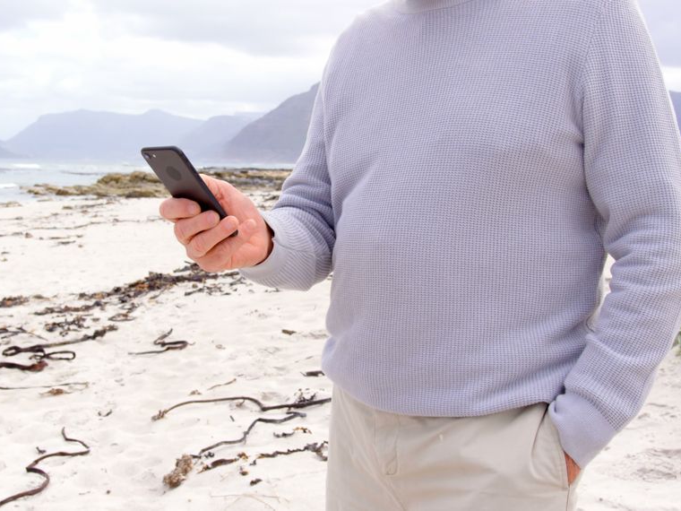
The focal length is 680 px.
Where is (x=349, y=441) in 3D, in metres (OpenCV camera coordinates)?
(0.02, 0.43, 1.58)

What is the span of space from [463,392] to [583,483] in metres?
1.99

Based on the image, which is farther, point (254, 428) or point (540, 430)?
point (254, 428)

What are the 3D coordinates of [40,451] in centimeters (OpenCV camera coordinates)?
(-158, 103, 349)

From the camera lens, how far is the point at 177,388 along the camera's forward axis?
4.44 meters

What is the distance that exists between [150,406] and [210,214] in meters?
3.06

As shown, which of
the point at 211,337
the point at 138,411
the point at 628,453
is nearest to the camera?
the point at 628,453

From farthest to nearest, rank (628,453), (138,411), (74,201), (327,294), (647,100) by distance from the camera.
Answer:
(74,201) > (327,294) > (138,411) > (628,453) > (647,100)

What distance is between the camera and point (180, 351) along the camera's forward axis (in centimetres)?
520

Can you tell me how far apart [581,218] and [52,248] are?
10461 mm

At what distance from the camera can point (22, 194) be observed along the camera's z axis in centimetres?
2770

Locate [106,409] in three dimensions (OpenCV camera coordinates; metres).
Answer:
(-1.44, 0.95, 4.12)

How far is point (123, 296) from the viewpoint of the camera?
279 inches

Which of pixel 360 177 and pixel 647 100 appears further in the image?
pixel 360 177

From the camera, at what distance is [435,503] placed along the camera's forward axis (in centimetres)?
140

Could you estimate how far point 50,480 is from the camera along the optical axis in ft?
10.4

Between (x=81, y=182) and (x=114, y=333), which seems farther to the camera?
(x=81, y=182)

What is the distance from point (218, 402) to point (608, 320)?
320 centimetres

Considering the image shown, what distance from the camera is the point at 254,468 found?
3205mm

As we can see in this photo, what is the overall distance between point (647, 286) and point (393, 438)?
22.5 inches

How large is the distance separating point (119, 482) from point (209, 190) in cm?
231

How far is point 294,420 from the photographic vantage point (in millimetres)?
3827

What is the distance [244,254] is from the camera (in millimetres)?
1520
